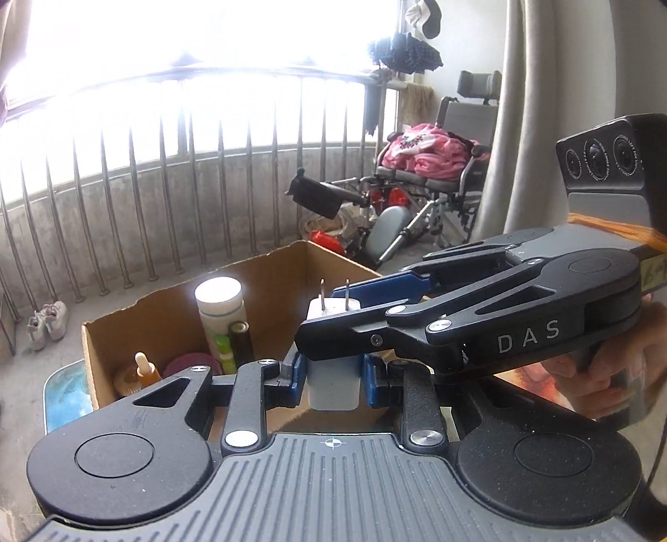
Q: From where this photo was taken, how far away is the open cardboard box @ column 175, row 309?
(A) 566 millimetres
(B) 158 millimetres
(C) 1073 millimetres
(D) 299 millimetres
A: D
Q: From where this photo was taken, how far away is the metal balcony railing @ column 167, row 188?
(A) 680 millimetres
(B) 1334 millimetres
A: B
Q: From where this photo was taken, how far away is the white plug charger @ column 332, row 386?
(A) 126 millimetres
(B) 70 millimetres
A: A
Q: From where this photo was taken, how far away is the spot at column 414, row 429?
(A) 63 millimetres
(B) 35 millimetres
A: A
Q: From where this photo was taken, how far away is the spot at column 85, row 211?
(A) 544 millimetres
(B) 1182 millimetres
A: B
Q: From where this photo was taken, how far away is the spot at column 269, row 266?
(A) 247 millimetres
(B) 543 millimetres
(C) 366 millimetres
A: C
